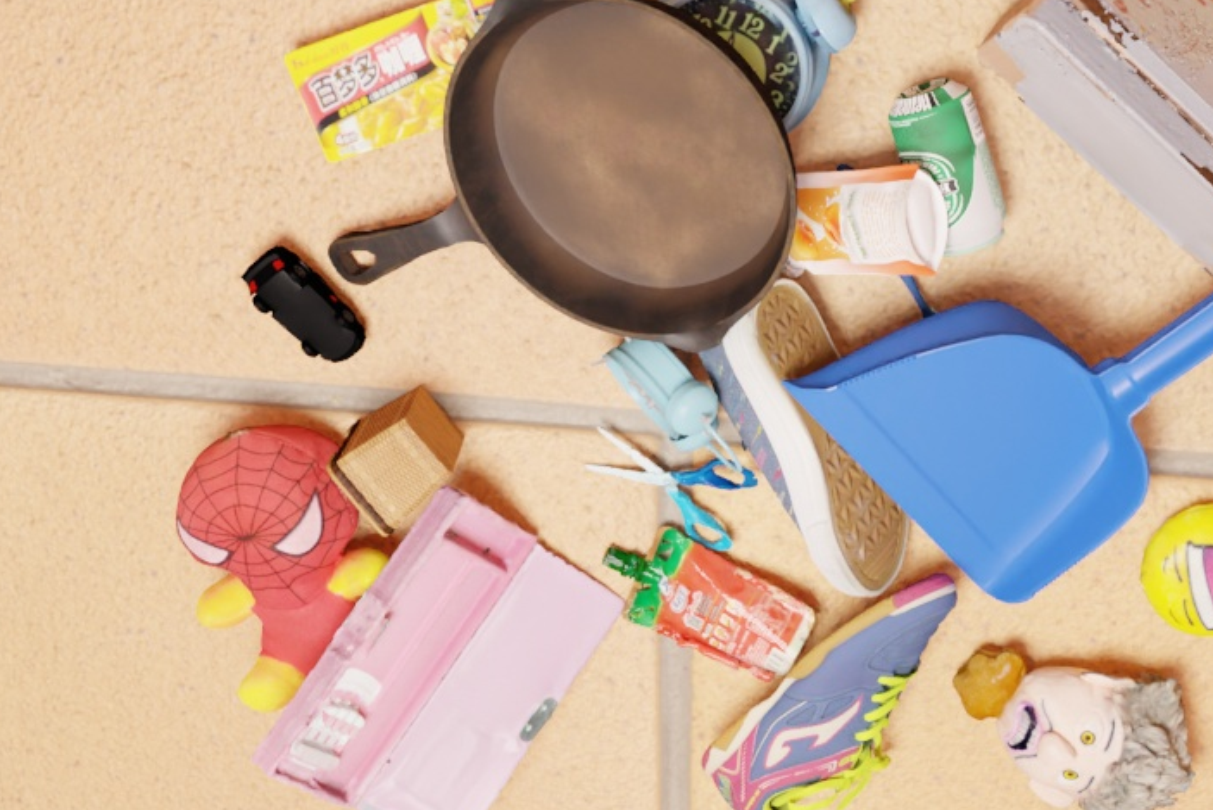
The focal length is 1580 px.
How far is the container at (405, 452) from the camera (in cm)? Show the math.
Opposite edges: (351, 501), (449, 416)
Physical size across the view ≈ 8.8 cm
Apparent size = √((449 − 351)² + (501 − 416)²) = 130 px
Depth = focal length × physical size / apparent size = 1580 × 8.8 / 130 = 107.0 cm
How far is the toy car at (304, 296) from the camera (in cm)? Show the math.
Opposite edges: (254, 260), (356, 353)
Physical size across the view ≈ 9.4 cm
Apparent size = √((356 − 254)² + (353 − 260)²) = 138 px
Depth = focal length × physical size / apparent size = 1580 × 9.4 / 138 = 107.6 cm
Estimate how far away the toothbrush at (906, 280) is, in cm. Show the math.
Opposite edges: (840, 164), (929, 316)
Physical size across the view ≈ 11.3 cm
Apparent size = √((929 − 840)² + (316 − 164)²) = 176 px
Depth = focal length × physical size / apparent size = 1580 × 11.3 / 176 = 101.4 cm
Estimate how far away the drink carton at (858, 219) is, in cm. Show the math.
Opposite edges: (794, 222), (947, 221)
Physical size across the view ≈ 9.4 cm
Apparent size = √((947 − 794)² + (222 − 221)²) = 153 px
Depth = focal length × physical size / apparent size = 1580 × 9.4 / 153 = 97.1 cm
